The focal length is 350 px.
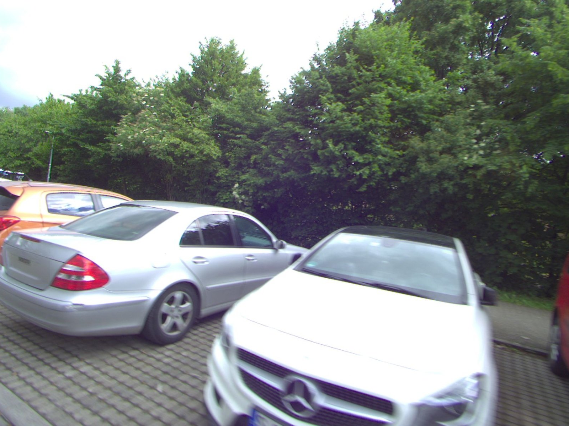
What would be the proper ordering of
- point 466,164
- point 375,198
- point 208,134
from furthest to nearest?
point 208,134, point 375,198, point 466,164

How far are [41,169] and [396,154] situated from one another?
67.5 feet

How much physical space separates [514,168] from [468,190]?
1221 millimetres

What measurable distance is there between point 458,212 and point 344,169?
3.42 m

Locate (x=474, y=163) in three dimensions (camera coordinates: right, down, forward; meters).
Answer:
(4.80, -1.20, 8.92)

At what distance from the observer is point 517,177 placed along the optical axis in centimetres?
829

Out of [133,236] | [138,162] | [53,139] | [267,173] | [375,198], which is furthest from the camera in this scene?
[53,139]

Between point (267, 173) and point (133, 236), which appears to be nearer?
point (133, 236)

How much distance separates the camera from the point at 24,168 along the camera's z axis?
20544mm

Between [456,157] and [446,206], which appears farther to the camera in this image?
[446,206]

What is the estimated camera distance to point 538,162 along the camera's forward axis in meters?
8.26

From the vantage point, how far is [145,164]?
16.3m

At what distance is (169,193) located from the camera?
17064 millimetres

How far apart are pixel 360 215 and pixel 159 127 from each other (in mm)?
8662

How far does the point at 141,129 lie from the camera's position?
14.3 metres

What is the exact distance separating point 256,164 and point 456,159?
26.7 ft

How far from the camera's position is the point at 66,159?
59.3 ft

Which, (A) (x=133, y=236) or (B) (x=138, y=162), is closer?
(A) (x=133, y=236)

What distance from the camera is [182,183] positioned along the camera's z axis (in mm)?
15377

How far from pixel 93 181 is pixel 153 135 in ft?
27.9

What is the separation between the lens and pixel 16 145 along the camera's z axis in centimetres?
2018

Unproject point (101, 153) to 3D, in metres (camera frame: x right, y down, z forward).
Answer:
(-7.85, -2.44, 15.07)

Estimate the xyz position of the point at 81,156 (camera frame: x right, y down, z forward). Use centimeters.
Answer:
(-1002, -268, 1733)
